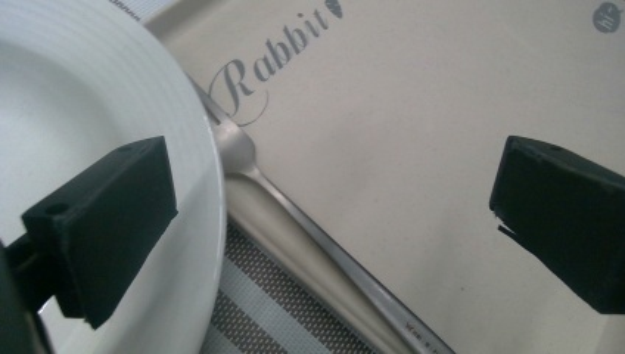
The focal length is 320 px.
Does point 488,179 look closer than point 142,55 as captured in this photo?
No

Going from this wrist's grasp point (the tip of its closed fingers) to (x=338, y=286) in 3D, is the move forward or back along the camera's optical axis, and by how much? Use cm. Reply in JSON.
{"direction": "forward", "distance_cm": 2.9}

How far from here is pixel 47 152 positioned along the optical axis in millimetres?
133

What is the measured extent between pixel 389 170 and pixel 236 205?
7.6cm

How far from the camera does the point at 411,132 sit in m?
0.17

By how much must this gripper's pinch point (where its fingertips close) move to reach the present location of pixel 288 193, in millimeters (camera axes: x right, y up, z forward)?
(-16, -12, 41)

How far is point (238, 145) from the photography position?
0.494 ft

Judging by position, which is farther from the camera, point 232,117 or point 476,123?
point 476,123

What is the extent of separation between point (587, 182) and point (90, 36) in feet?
0.54

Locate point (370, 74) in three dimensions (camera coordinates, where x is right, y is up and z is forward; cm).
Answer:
(3.2, 5.7, 17.6)

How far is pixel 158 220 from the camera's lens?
0.262ft

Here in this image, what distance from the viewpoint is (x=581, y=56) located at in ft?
0.67

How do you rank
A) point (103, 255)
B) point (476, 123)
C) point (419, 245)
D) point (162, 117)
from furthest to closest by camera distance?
point (476, 123), point (419, 245), point (162, 117), point (103, 255)

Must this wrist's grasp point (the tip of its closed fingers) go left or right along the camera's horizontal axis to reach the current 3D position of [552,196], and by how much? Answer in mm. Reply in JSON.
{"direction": "right", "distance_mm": 50}

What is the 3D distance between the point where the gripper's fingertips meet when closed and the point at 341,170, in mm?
49

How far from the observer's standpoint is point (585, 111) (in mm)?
192

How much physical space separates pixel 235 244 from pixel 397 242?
0.243 ft

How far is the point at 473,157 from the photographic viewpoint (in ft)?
0.56

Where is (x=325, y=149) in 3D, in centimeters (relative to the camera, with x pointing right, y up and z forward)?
(0.6, 1.4, 15.8)

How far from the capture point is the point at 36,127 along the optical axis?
0.440 ft

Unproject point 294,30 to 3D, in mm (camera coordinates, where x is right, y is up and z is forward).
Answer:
(-10, 82, 177)

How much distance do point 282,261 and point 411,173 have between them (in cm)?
7.8

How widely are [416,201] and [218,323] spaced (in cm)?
10.5

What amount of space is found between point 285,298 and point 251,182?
53 mm

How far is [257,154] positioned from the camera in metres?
0.15

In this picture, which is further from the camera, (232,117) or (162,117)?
(232,117)

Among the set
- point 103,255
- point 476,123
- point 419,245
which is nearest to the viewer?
point 103,255
